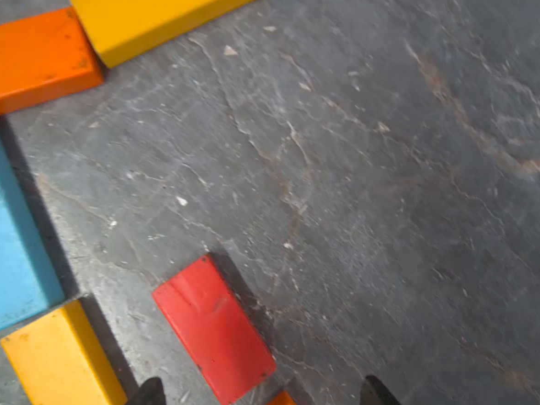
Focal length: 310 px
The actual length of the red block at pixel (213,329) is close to 6 centimetres.
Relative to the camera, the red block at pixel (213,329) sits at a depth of 14 centimetres.
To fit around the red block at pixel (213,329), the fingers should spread 3 centimetres.
